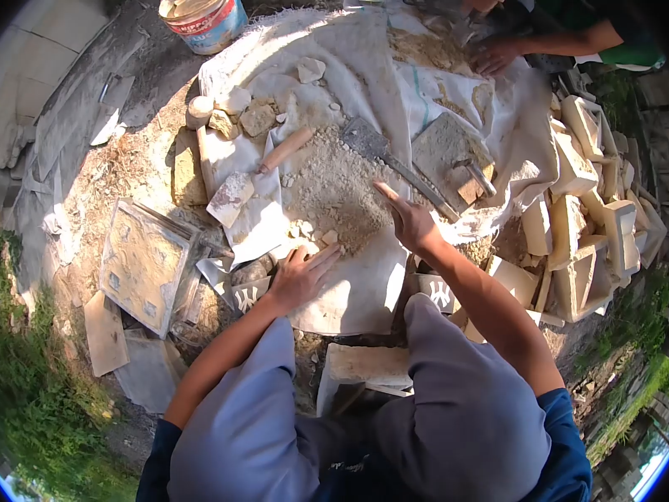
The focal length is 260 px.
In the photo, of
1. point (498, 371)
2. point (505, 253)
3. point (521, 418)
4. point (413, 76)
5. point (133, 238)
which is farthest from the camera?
point (505, 253)

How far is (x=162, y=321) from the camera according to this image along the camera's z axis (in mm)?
439

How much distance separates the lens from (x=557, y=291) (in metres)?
0.548

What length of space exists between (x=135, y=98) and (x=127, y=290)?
55.9cm

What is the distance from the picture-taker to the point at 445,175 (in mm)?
534

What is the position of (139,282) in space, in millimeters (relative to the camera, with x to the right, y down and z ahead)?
(-406, 61, 422)

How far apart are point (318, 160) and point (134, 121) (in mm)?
557

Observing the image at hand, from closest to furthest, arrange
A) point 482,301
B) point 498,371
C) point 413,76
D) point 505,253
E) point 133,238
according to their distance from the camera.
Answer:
point 498,371
point 482,301
point 133,238
point 413,76
point 505,253

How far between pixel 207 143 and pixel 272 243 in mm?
280

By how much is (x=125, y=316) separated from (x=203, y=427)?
65.8 centimetres

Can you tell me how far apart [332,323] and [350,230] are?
210mm

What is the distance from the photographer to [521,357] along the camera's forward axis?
0.272 meters

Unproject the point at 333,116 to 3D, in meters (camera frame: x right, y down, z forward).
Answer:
(0.000, -0.300, 0.520)

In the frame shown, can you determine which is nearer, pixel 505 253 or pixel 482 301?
pixel 482 301

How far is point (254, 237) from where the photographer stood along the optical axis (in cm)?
53.3

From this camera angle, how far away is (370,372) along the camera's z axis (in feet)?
1.514

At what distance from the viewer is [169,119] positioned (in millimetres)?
504

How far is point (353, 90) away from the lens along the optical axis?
49.0 cm

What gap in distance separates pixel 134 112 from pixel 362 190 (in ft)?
2.250

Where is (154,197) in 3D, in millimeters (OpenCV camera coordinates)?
(-452, -139, 525)

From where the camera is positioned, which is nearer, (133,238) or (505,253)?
(133,238)

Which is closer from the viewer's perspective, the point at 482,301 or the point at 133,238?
the point at 482,301

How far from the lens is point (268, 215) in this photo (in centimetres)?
53.5
